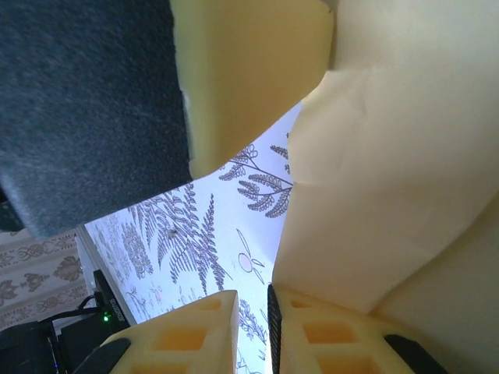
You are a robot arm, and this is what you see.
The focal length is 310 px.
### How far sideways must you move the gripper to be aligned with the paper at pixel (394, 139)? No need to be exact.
1 inch to the right

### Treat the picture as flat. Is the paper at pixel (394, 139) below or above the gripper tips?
above

